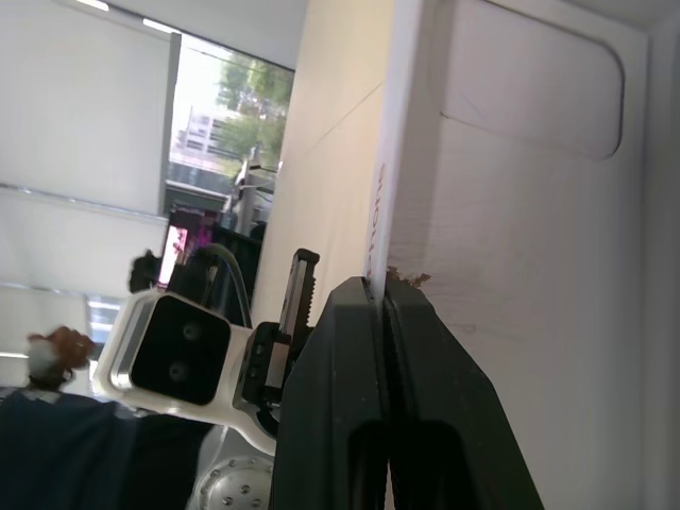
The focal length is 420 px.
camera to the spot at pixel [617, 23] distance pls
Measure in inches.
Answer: I'd say 5.4 in.
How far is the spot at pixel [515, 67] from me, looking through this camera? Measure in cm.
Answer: Around 12.5 cm.
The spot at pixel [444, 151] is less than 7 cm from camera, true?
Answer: no
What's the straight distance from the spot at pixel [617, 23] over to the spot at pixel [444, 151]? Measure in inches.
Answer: ~3.2 in
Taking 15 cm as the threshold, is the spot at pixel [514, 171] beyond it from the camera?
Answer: no
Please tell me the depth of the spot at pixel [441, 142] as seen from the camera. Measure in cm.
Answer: Roughly 11.9 cm from the viewpoint.
